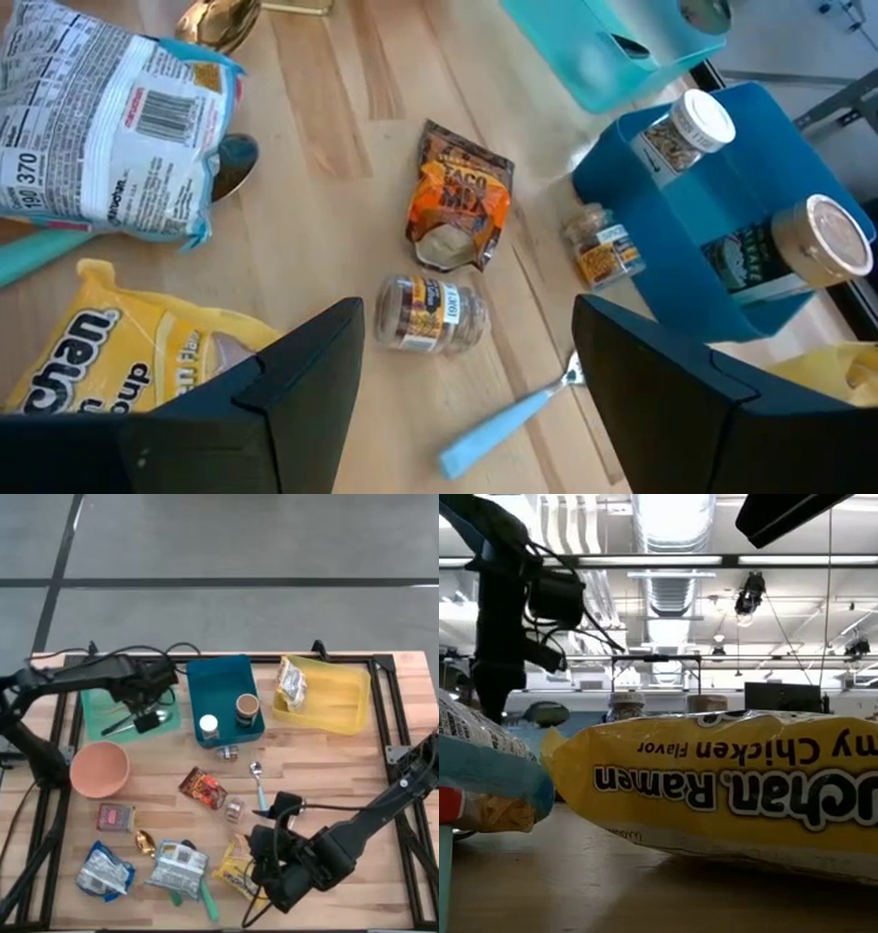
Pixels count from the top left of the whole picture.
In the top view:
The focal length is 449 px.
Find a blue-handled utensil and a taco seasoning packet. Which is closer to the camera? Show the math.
Blue-handled utensil: at (501, 425), depth ~ 25.7 cm
Taco seasoning packet: at (459, 199), depth ~ 29.6 cm
Depths: 25.7 < 29.6
Answer: blue-handled utensil
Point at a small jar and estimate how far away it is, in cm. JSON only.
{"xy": [429, 315], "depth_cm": 23.6}
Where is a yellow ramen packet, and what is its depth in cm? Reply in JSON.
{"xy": [125, 359], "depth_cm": 17.3}
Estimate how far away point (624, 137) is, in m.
0.34
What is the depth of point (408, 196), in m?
0.31
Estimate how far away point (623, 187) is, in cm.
33.2
